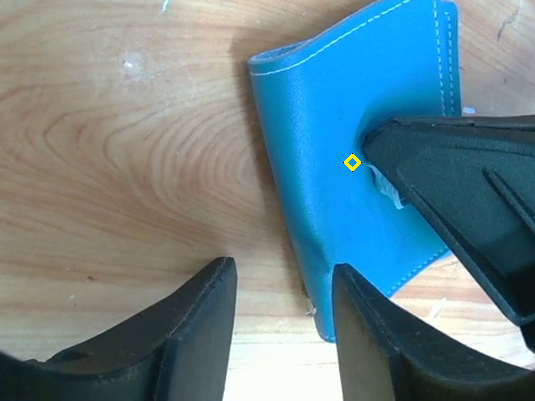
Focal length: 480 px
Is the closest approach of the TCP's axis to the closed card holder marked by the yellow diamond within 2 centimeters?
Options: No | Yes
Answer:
No
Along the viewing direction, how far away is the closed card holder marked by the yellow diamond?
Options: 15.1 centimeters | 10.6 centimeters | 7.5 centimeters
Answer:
15.1 centimeters
